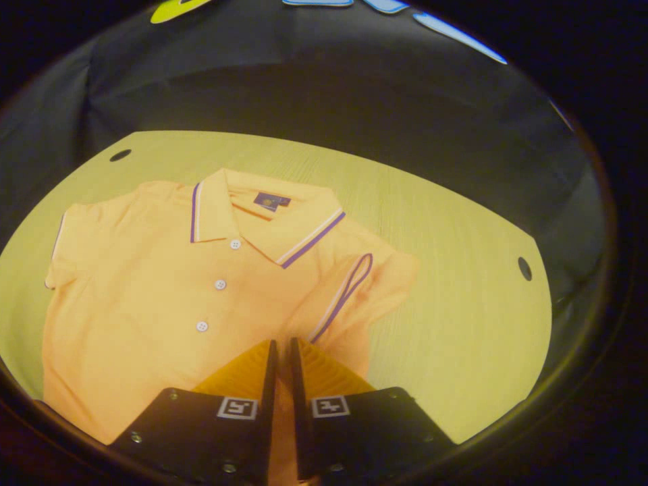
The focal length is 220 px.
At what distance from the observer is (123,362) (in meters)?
0.089

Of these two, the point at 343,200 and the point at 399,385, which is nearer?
the point at 399,385

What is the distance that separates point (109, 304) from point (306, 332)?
181 mm

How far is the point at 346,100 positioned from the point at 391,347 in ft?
1.262

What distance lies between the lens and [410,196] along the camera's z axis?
0.323 meters

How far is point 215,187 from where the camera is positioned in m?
0.227

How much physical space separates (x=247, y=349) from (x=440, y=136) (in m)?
0.426

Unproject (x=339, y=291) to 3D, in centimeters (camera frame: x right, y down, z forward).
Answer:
(1.3, 4.1, 16.2)

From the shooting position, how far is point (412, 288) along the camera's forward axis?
0.676ft

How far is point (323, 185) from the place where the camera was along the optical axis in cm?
29.5

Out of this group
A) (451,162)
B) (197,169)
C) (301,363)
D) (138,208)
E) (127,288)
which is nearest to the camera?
(301,363)

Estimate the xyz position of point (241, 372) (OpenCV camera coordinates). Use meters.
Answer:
(-0.039, 0.076, 0.087)

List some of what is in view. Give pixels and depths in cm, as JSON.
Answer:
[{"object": "orange polo shirt", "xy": [168, 304], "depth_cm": 13.8}]

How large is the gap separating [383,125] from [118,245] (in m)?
0.429

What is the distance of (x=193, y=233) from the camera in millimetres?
187

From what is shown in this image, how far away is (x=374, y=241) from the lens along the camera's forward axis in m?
0.233

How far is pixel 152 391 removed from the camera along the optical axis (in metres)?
0.085

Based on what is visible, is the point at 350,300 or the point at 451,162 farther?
the point at 451,162
